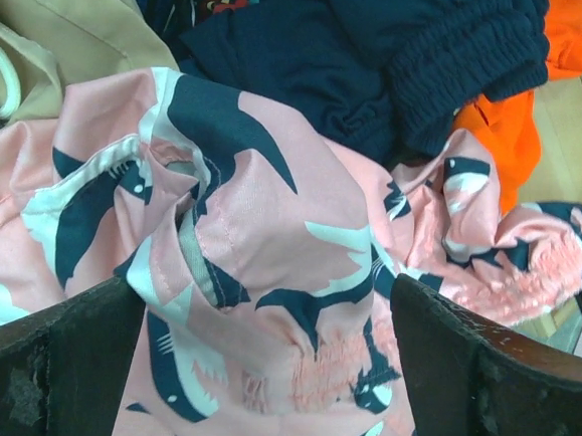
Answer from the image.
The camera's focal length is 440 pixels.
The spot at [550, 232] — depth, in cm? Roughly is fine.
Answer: 25 cm.
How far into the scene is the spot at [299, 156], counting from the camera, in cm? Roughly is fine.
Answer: 15 cm.
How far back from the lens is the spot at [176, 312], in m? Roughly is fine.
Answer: 0.13 m.
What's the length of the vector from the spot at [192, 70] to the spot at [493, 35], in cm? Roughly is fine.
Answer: 16 cm.
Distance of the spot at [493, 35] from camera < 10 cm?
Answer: No.
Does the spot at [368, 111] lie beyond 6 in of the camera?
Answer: Yes.
